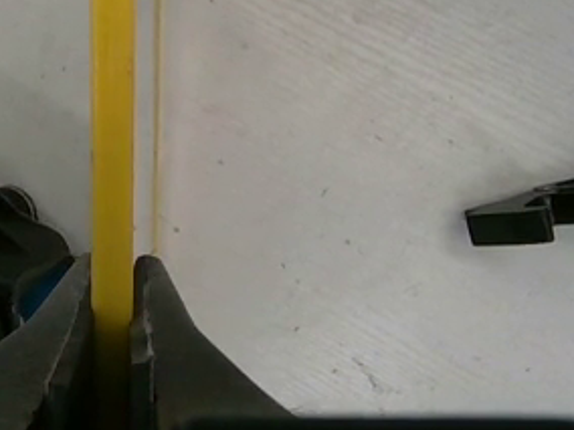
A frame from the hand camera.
Estimate the distance between the camera and the spot at pixel (x=7, y=350). Use meters. No need to be exact. Leave out the unit.
Answer:
0.09
Is the spot at pixel (x=552, y=356) more distant from the camera than 0.25 metres?
Answer:
yes
Give the depth of the spot at pixel (x=269, y=309) relative to the camera. Use meters. No need to be exact. Leave out the unit.
Answer:
0.35
